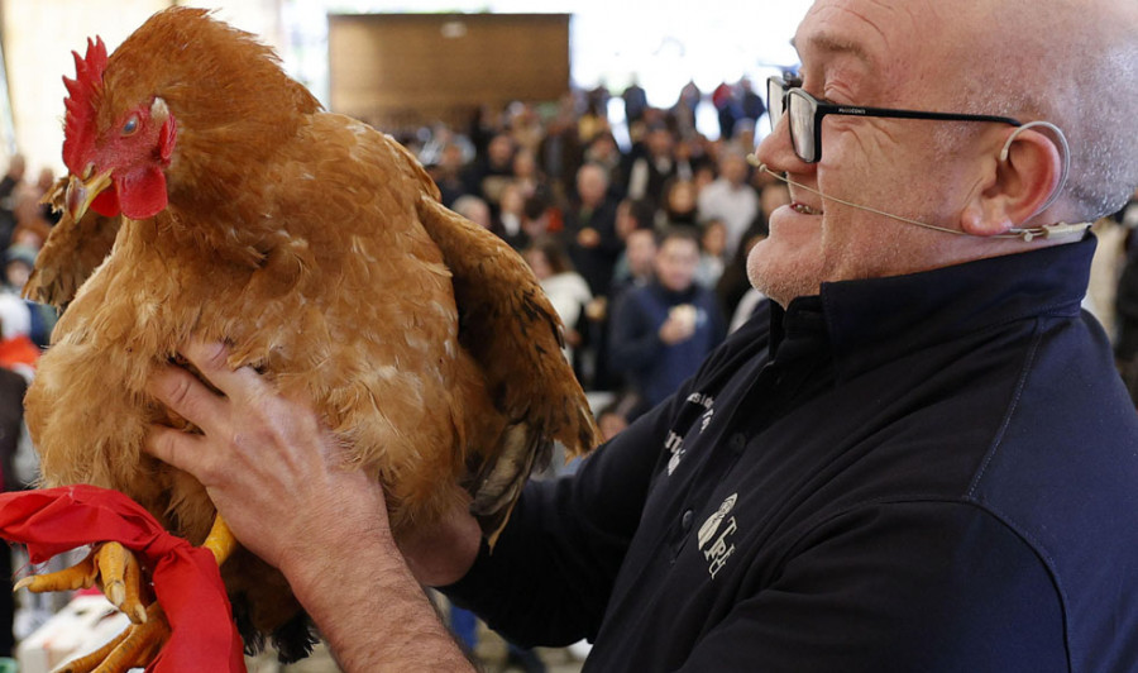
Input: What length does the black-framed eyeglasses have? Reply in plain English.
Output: Measured along its longest side, the black-framed eyeglasses is about 12.9 cm.
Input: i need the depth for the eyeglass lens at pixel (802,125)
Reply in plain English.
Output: The eyeglass lens at pixel (802,125) appears at a camera distance of 79.0 cm.
